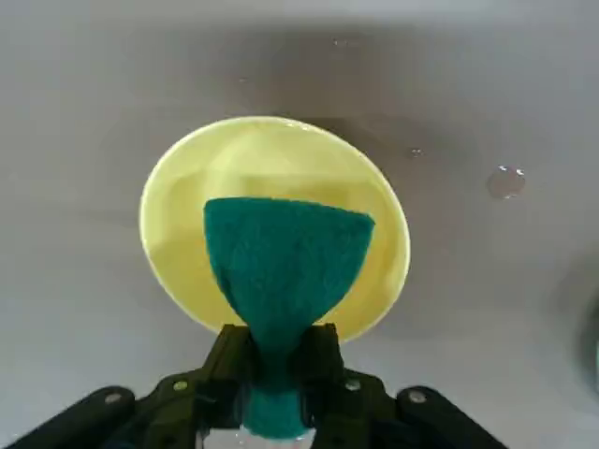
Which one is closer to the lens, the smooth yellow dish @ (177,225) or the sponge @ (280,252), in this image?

The sponge is the nearer one.

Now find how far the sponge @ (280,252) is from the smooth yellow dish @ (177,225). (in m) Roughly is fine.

It comes to 0.08 m.

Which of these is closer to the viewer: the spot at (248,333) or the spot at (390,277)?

It looks like the spot at (248,333) is nearer.

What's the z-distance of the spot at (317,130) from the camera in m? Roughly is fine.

Around 0.13 m.

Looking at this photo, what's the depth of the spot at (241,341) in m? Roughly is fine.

Its depth is about 0.13 m.

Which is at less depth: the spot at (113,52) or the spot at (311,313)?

I'd say the spot at (311,313).

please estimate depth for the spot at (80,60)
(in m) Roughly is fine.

Its depth is about 0.18 m.

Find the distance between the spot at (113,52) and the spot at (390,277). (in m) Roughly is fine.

~0.17 m

